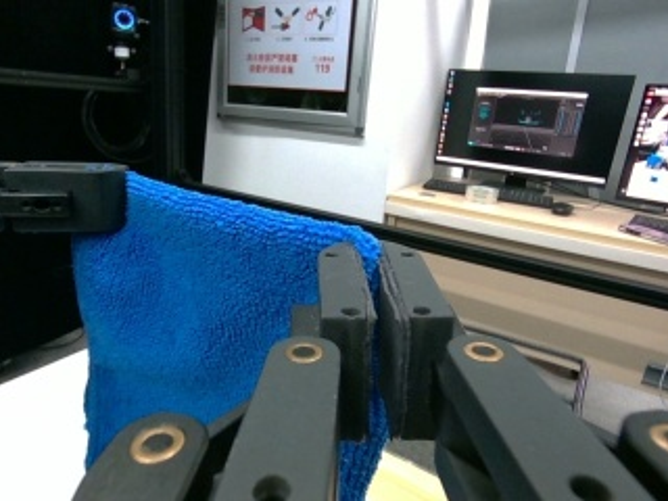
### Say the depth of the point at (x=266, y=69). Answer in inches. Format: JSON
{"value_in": 63.1}

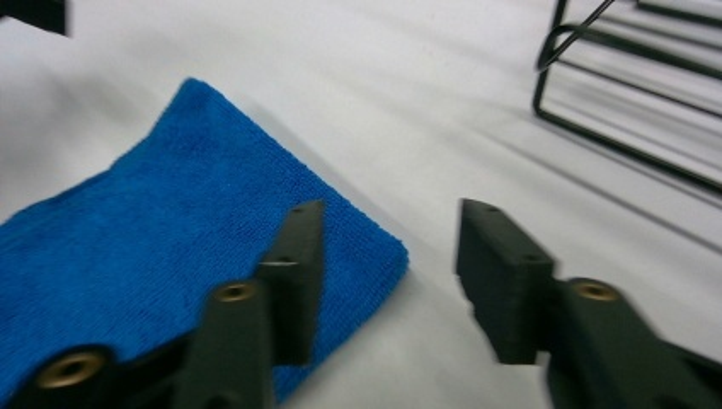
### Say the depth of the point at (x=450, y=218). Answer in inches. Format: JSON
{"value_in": 6.3}

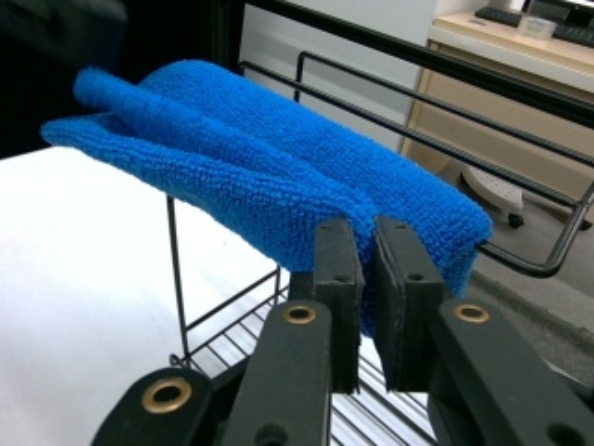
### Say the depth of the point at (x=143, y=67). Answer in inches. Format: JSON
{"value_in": 59.3}

